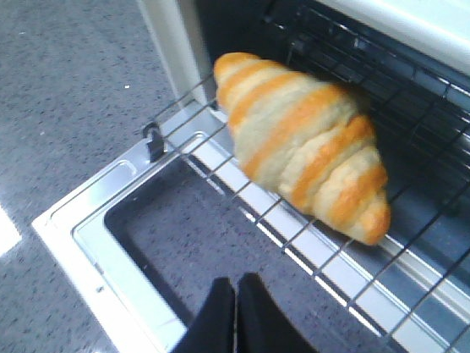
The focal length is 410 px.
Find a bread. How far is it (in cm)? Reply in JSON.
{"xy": [303, 135], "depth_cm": 21.6}
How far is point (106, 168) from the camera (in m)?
0.319
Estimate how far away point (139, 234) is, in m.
0.324
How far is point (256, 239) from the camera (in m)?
0.311
